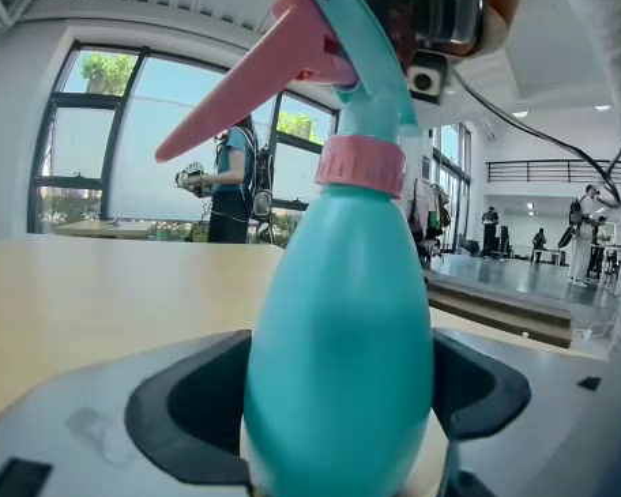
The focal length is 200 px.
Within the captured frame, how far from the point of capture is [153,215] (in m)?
1.683

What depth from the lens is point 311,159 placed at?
2.419 m

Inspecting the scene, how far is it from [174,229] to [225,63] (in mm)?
1738

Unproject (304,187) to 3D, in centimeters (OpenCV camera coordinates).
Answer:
(-8.3, -75.1, 245.2)

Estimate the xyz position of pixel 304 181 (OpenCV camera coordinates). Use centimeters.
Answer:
(-8.3, -81.6, 243.7)

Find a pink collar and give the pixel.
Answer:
(358, 161)

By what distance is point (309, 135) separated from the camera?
234.1cm

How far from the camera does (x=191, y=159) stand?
176.1cm

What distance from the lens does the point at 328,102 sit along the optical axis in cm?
226.9

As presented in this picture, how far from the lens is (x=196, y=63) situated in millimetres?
1475

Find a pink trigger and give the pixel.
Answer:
[241,89]

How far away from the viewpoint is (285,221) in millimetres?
2395

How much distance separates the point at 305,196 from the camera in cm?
248.3

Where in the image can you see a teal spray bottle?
(338, 347)

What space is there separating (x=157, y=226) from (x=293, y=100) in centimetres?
203.7

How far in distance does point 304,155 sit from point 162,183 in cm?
157.1
